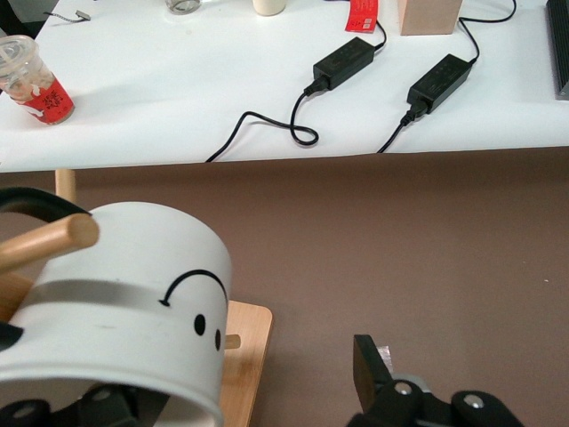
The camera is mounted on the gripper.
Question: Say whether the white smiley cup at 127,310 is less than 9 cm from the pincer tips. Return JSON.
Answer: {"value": true}

